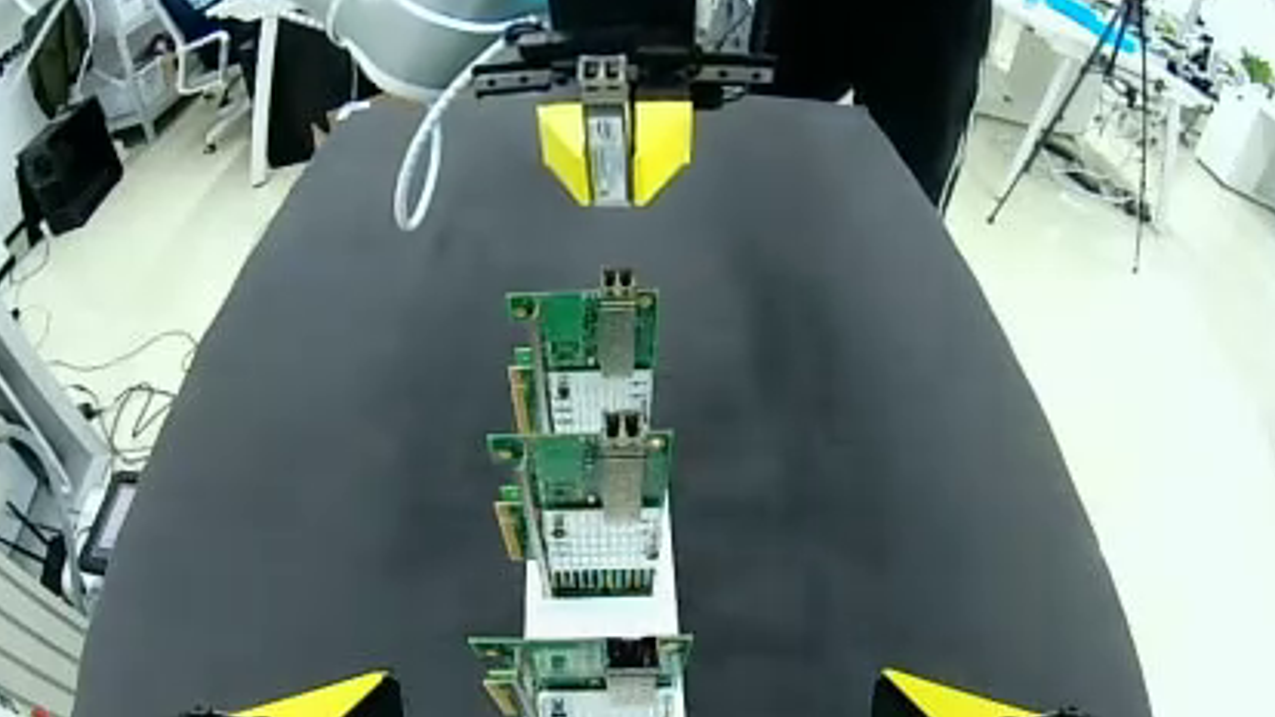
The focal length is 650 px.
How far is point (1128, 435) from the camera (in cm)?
146.6
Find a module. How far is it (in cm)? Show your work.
Position in the image: (583, 370)
Edge pixels: (518, 350), (654, 350)
Size in the image = 654 - 518 = 136 px
True size ≈ 6.1 cm
Distance from the camera = focal length × true size / size in the image = 650 × 6.1 / 136 = 29.2 cm
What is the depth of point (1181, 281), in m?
1.958
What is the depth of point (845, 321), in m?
0.473
